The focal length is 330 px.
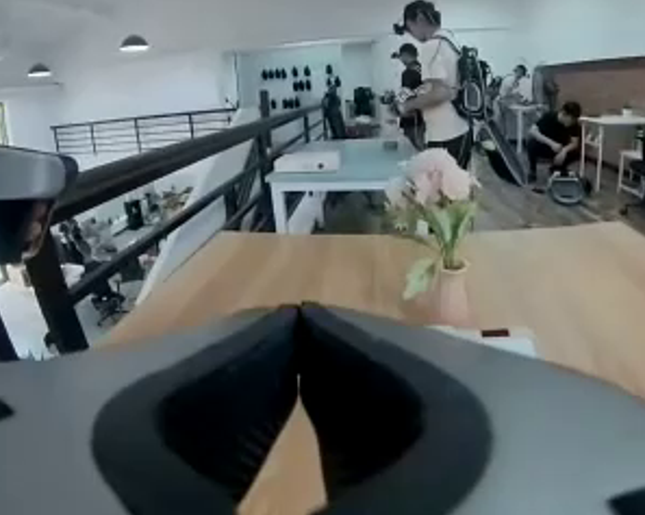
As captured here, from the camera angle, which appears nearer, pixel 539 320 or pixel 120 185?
pixel 539 320

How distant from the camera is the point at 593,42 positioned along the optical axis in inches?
112.87

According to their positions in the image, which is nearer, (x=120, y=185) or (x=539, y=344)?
(x=539, y=344)

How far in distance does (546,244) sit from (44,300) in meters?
1.137

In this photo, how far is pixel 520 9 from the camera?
3.994m

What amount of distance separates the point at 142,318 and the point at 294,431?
0.380 metres

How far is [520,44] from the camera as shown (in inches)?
168.75

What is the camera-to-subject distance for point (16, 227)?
0.170 m

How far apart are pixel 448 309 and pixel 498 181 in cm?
369.9

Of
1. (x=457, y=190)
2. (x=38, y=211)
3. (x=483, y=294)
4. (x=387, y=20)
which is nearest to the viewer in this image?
(x=38, y=211)

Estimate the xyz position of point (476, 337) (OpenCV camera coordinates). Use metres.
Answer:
(0.204, 0.115, 0.440)

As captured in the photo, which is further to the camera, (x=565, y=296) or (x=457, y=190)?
(x=565, y=296)

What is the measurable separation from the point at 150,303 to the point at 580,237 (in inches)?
41.12

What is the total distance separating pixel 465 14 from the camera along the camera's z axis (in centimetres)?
427.9

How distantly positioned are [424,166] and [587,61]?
4830 mm

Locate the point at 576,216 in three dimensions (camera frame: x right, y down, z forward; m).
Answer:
(2.240, -0.219, 2.553)

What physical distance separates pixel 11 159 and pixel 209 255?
74.8 centimetres

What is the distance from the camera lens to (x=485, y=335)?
1.449 ft

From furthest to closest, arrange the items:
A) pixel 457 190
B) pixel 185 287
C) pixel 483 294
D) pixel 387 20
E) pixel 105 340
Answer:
pixel 387 20 > pixel 185 287 > pixel 483 294 > pixel 105 340 > pixel 457 190

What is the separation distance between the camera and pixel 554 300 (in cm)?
58.1

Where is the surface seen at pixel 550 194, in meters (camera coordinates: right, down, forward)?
(2.344, -0.503, 3.009)

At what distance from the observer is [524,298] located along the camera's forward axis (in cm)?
60.6

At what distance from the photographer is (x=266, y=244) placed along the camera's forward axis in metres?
0.913
